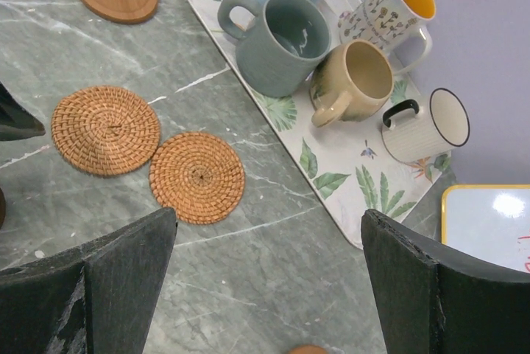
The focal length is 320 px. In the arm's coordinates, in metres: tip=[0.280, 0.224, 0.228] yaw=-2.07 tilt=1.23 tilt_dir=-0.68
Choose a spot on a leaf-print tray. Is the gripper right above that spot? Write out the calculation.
Leaf-print tray: at (360, 181)
Going straight down, the gripper lands at: (182, 251)
Offset right in the image ≈ 0.244 m
Offset up in the image ≈ 0.110 m
Image right, in the arm's axes = (cos(yaw), sin(yaw)) = (cos(-2.07), sin(-2.07)) = (-0.479, -0.878)
Image up, in the arm's axes = (-sin(yaw), cos(yaw)) = (0.878, -0.479)
Move = offset right * image right + offset up * image up = 0.244 * (-0.479, -0.878) + 0.110 * (0.878, -0.479) = (-0.020, -0.267) m
New position = tip + move = (0.280, 0.224) + (-0.020, -0.267) = (0.260, -0.043) m
Length of the move = sqrt((-0.020)^2 + (-0.267)^2) = 0.268 m
Lined up (within 0.02 m)? 0.268 >= 0.02, so no
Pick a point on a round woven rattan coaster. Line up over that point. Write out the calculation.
Round woven rattan coaster: at (197, 169)
Going straight down, the gripper lands at: (182, 251)
Offset right in the image ≈ 0.007 m
Offset up in the image ≈ 0.089 m
Image right, in the arm's axes = (cos(yaw), sin(yaw)) = (cos(-2.07), sin(-2.07)) = (-0.479, -0.878)
Image up, in the arm's axes = (-sin(yaw), cos(yaw)) = (0.878, -0.479)
Move = offset right * image right + offset up * image up = 0.007 * (-0.479, -0.878) + 0.089 * (0.878, -0.479) = (0.075, -0.049) m
New position = tip + move = (0.280, 0.224) + (0.075, -0.049) = (0.355, 0.175) m
Length of the move = sqrt(0.075^2 + (-0.049)^2) = 0.090 m
Lined up to begin with (within 0.02 m)? 0.090 >= 0.02, so no
